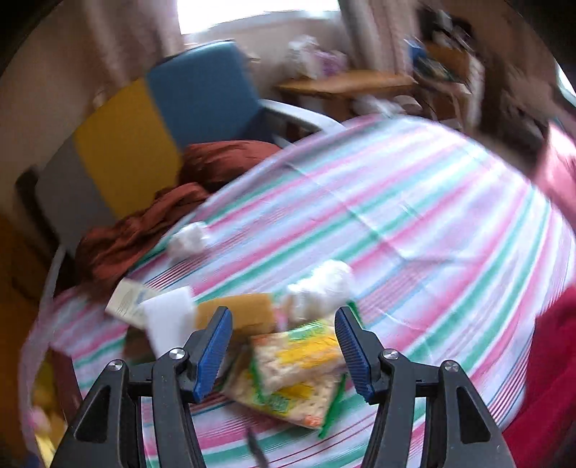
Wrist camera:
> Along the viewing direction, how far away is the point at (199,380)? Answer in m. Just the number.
0.062
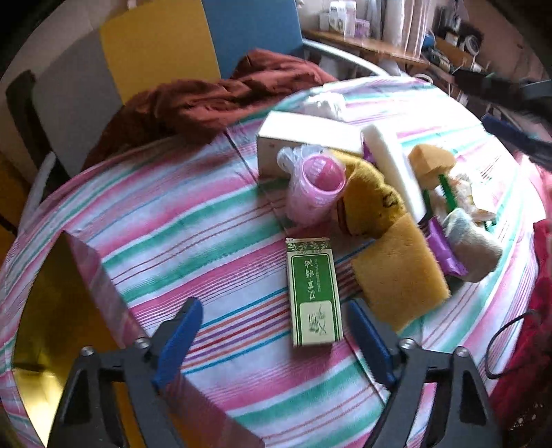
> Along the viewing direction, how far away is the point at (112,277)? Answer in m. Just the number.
0.170
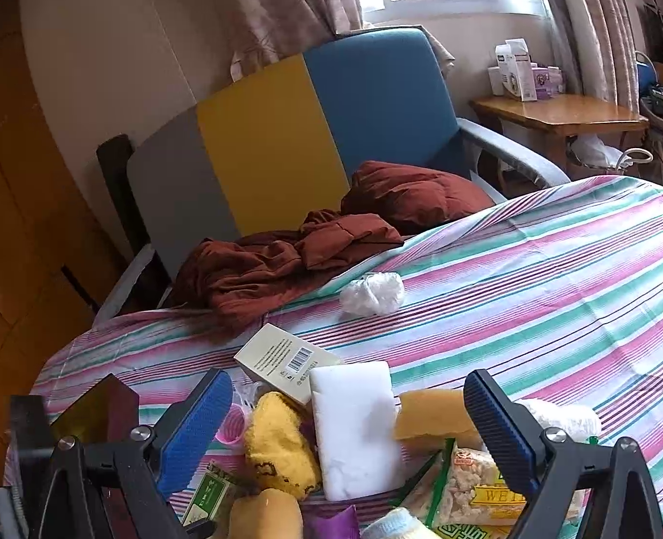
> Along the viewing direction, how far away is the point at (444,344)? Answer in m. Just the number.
0.262
